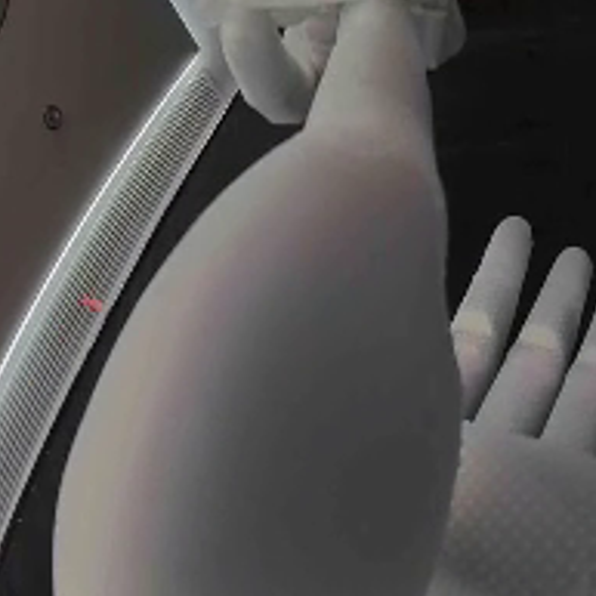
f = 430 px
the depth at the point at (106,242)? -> 1.266 m
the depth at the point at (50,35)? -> 1.066 m
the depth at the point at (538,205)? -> 0.650 m
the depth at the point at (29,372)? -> 1.120 m
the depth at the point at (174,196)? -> 1.403 m
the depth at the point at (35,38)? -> 1.032 m
